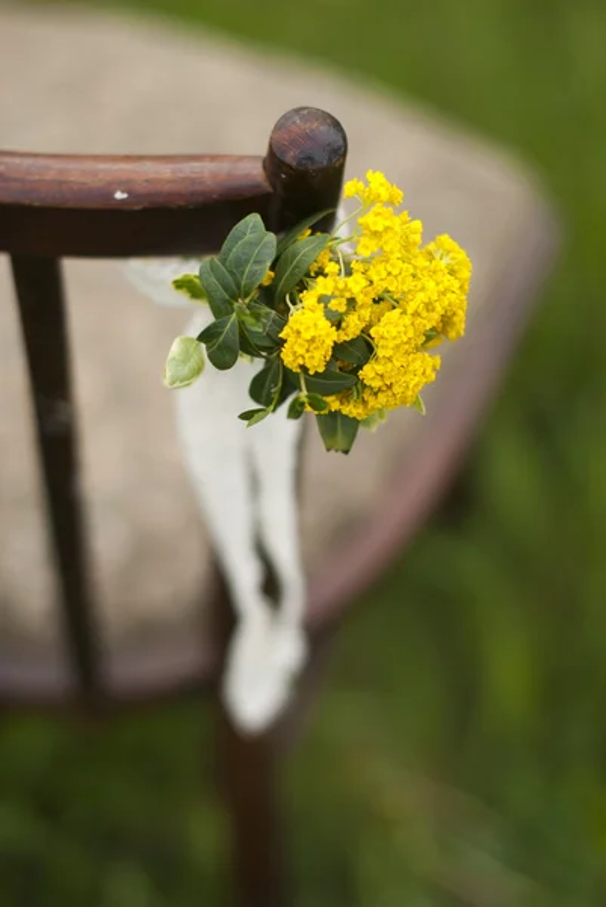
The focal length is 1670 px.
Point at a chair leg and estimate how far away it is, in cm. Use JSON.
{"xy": [253, 814], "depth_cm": 122.2}
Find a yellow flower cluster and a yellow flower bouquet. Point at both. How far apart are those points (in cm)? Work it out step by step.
Yellow flower cluster: pixel (381, 304), depth ~ 64.9 cm
Yellow flower bouquet: pixel (331, 313), depth ~ 64.6 cm
Difference across the image ~ 2.0 cm
Depth difference = 64.9 - 64.6 = 0.3 cm
Distance = sqrt(difference across the image**2 + depth difference**2) = sqrt(2.0**2 + 0.3**2) = 2.0 cm
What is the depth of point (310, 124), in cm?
66.8
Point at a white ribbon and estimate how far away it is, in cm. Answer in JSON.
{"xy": [242, 513], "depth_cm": 87.3}
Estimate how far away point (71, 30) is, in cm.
144.6
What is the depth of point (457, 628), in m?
1.623
